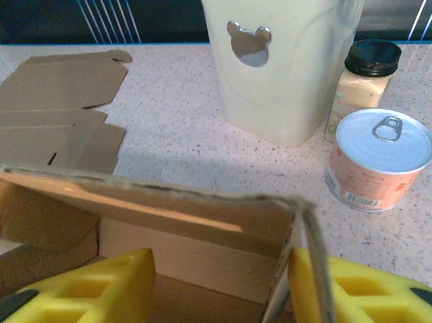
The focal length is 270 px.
Q: Determine if the end effector, advanced 200 millimeters along its pointing direction, would still be short of the orange-labelled tin can seen at x=378, y=162. Reply YES or NO.
A: NO
Q: For alignment with the orange-labelled tin can seen at x=378, y=162, would you move the gripper left or right?
A: right
